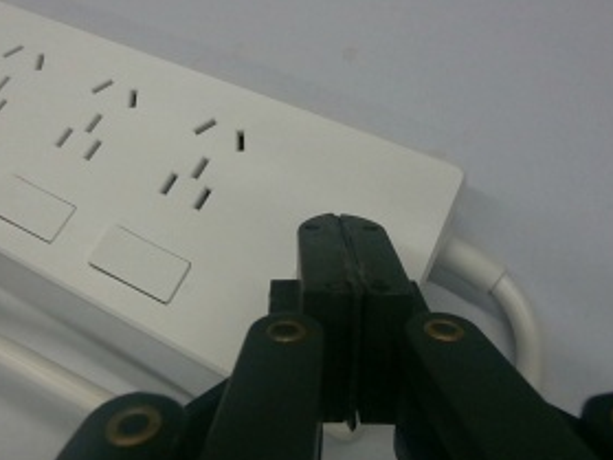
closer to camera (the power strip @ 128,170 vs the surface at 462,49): The power strip @ 128,170.
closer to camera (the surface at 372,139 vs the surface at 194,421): The surface at 194,421.
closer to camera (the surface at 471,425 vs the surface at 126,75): The surface at 471,425.
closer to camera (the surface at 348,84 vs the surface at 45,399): The surface at 45,399.
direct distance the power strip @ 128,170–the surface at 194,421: 11cm.
